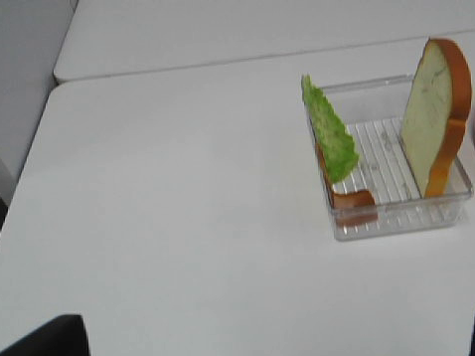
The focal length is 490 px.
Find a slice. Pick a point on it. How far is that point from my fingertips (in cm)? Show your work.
Where the fingertips would meet: pixel (278, 345), depth ≈ 12.1 cm
Slice: pixel (437, 108), depth ≈ 45.5 cm
Forward = object depth - fingertip depth = 45.5 - 12.1 = 33.4 cm
Right of the fingertips ≈ 14.7 cm
Down from the fingertips ≈ -13.1 cm
Distance = sqrt(forward^2 + right^2 + down^2) = sqrt(33.4^2 + 14.7^2 + (-13.1)^2) = 38.8 cm
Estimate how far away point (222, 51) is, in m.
0.73
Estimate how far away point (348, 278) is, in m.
0.46
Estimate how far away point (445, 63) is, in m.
0.43
